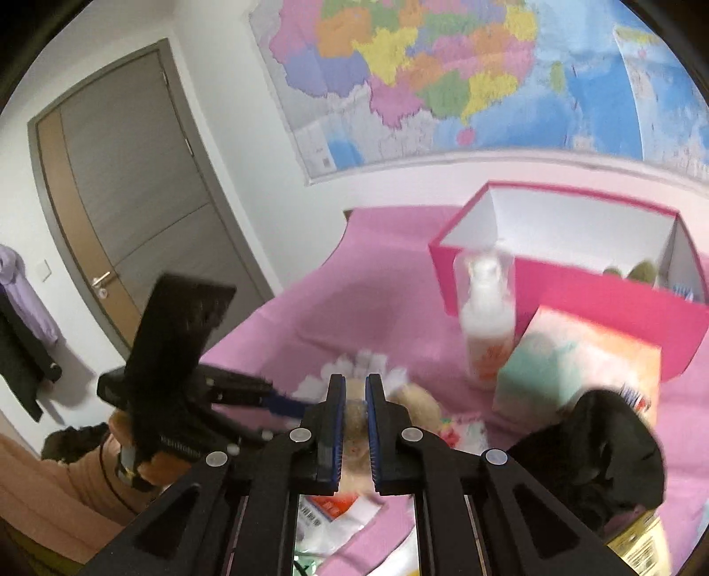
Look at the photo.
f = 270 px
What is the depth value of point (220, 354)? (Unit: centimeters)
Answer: Roughly 39.6 cm from the viewpoint.
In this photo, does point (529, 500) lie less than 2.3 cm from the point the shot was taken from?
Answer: No.
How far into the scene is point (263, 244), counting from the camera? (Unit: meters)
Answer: Somewhere near 1.332 m.
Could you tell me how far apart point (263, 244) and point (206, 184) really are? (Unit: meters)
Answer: About 0.452 m apart.
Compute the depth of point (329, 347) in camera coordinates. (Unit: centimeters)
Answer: It's roughly 32.8 cm from the lens.
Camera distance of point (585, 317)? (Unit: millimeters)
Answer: Approximately 162 mm.
